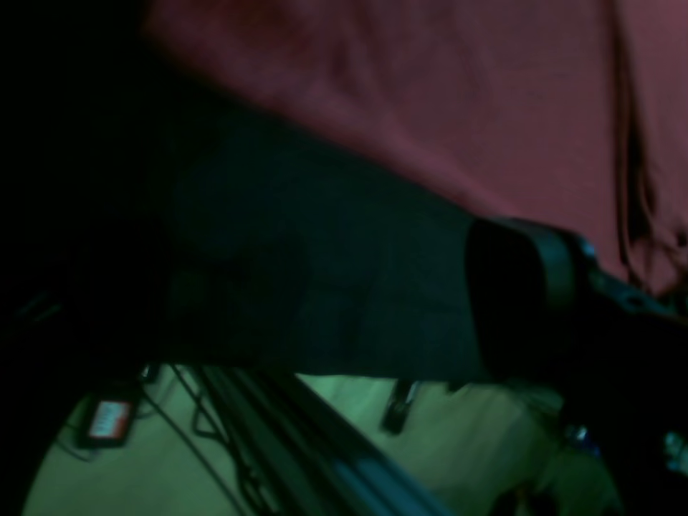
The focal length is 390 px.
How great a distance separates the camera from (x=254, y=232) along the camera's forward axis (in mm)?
148

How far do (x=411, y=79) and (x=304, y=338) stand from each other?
0.128 m

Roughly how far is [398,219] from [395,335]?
2.42 inches

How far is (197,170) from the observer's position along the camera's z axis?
5.19 inches

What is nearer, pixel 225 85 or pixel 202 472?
pixel 225 85

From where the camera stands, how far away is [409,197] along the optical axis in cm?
19.2

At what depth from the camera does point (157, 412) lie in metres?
0.908

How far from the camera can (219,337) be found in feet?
0.500

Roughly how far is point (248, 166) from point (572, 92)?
0.233 meters

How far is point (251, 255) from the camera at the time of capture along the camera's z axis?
0.150 metres

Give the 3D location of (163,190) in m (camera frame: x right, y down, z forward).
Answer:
(-0.060, -0.022, 0.127)

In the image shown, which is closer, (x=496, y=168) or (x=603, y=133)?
(x=496, y=168)

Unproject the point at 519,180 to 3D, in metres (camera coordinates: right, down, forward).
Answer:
(0.108, -0.048, 0.247)

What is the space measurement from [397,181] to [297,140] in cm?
5.6

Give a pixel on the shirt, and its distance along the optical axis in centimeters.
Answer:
(469,94), 20.6 centimeters

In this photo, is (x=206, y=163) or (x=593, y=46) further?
(x=593, y=46)

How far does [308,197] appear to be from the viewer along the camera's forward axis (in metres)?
0.159

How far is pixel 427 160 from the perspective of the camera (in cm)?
19.6
